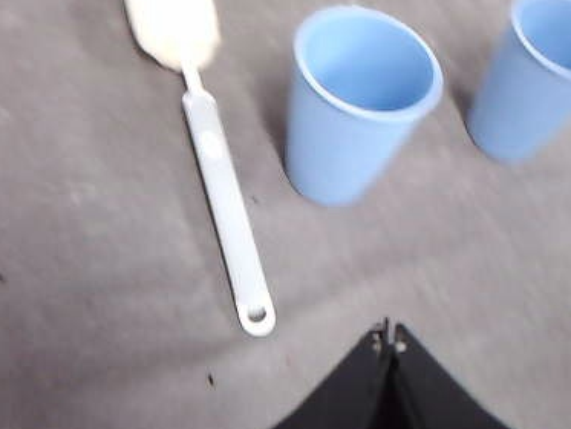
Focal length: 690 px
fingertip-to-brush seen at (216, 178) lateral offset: left by 11 cm
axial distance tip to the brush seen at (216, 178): 29 cm
